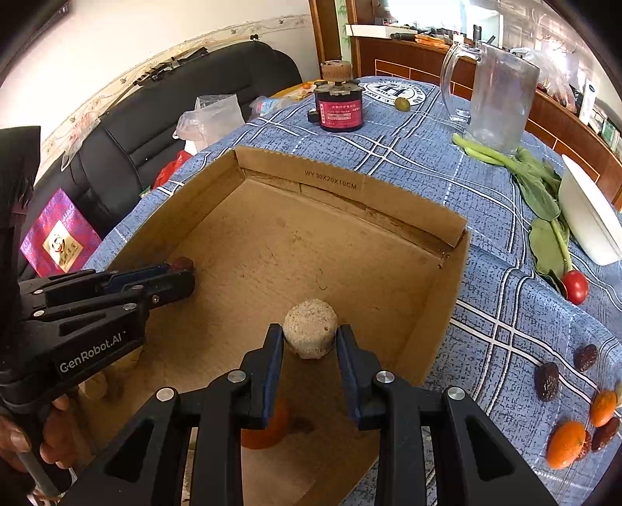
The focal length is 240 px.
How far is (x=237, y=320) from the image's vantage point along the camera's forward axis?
14.3cm

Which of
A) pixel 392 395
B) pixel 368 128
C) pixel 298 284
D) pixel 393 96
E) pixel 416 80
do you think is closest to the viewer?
pixel 392 395

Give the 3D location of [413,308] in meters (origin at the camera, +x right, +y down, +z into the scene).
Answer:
(0.064, 0.024, 0.133)

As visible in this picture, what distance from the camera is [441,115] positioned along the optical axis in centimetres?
26.6

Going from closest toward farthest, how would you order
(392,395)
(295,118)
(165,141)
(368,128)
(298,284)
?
(392,395)
(298,284)
(368,128)
(295,118)
(165,141)

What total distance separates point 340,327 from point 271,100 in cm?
90.2

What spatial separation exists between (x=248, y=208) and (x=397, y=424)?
0.187 meters

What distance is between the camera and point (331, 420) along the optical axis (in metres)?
0.106

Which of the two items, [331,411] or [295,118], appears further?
[295,118]

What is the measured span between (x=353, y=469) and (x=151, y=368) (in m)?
0.143

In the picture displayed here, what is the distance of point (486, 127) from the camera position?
0.604 ft

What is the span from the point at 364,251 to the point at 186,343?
134mm

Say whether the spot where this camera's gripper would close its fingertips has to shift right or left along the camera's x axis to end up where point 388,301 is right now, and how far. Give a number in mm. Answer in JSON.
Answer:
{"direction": "right", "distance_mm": 48}

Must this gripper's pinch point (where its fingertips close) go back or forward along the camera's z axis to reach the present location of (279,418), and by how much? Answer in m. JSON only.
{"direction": "back", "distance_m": 0.038}

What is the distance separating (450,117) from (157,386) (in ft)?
1.298

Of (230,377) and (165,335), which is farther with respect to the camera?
(165,335)

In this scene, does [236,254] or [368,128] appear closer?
[236,254]

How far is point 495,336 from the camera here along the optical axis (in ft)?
0.375

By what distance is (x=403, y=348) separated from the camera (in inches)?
4.78

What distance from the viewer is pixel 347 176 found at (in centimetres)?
14.9

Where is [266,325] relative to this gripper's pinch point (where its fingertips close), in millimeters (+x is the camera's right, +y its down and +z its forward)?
(-26, -3, 10)

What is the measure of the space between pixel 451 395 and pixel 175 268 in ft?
0.571

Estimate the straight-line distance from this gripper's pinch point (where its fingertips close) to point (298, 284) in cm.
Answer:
3.5

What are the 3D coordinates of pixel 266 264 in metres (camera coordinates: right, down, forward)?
(-0.028, -0.002, 0.162)

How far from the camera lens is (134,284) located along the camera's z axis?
0.371ft

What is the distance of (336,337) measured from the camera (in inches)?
4.37

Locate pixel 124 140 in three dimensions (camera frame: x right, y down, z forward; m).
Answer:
(-0.699, -0.488, 0.614)
